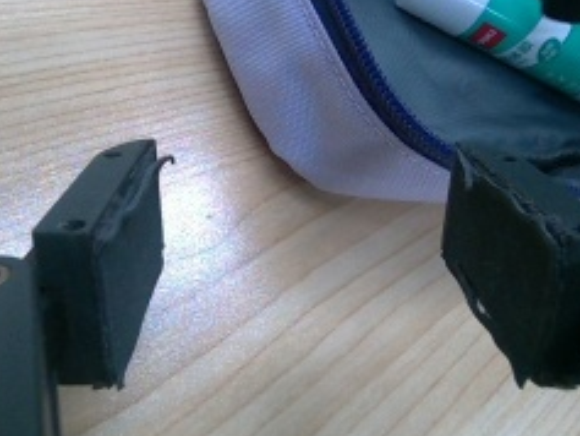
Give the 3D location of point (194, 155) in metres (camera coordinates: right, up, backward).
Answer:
(-0.025, 0.017, -0.139)

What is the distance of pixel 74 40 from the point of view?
13.8 cm

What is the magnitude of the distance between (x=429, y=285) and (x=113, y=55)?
10.9 centimetres

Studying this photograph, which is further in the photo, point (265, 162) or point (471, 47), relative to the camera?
point (471, 47)

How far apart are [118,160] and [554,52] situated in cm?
17.1

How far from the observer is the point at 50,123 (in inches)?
4.92

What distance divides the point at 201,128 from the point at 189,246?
0.115ft

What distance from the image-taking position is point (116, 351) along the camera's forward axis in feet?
0.252

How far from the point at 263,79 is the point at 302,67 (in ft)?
0.050

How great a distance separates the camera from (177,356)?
115mm

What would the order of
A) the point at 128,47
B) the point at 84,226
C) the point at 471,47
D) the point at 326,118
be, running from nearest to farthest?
the point at 84,226 → the point at 326,118 → the point at 128,47 → the point at 471,47

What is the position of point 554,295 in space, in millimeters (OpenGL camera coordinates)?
(36, -10, -74)

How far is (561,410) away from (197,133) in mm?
128

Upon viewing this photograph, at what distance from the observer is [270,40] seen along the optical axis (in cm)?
13.1

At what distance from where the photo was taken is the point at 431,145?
0.373 feet

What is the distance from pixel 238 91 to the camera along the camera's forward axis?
0.154 meters

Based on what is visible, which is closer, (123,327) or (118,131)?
(123,327)

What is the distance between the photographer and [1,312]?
63mm

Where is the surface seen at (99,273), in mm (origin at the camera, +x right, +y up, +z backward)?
(-25, -7, -70)

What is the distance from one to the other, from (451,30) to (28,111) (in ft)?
0.477

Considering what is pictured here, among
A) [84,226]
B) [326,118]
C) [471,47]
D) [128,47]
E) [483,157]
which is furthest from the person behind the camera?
[471,47]

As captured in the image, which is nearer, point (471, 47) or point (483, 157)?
point (483, 157)

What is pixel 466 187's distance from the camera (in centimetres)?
9.7
